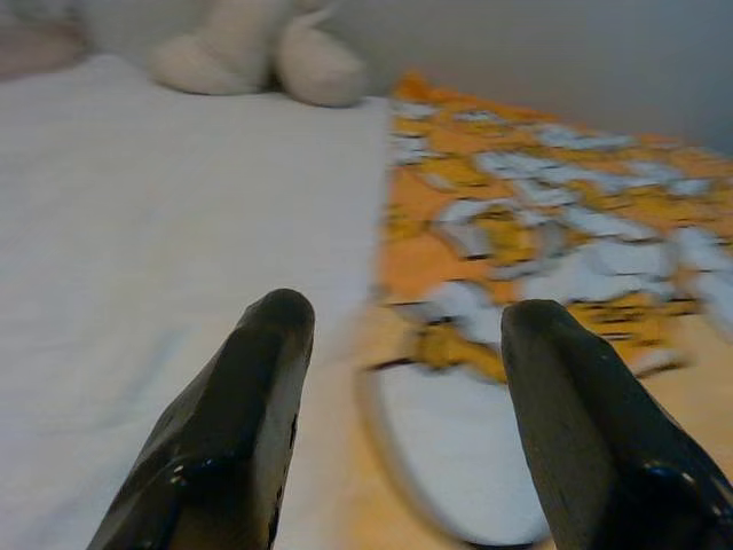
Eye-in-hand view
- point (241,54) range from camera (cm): 98.5
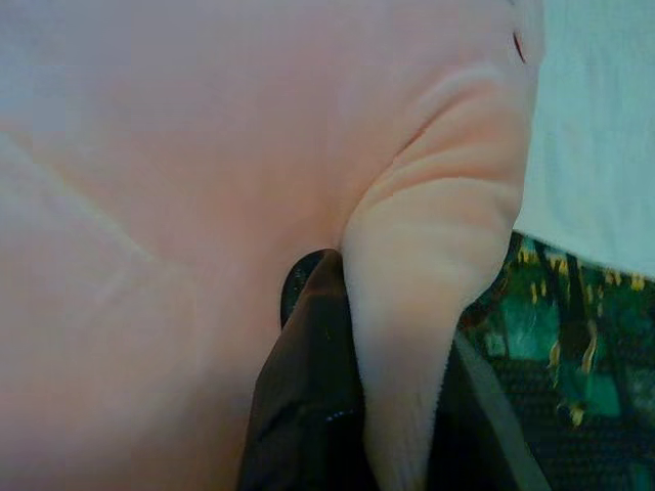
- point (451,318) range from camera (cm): 6.4
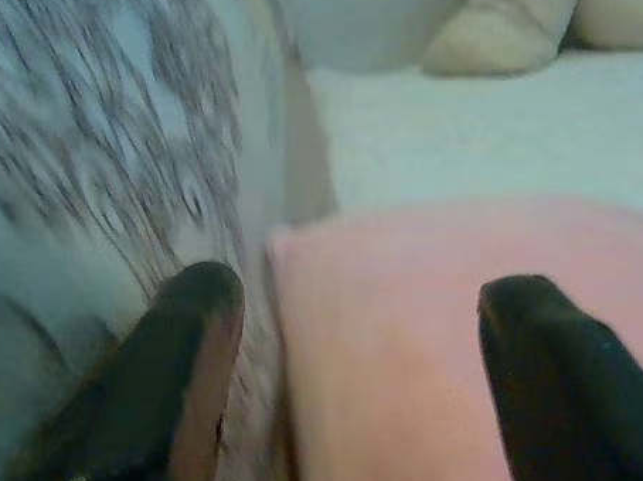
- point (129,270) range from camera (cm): 10.7
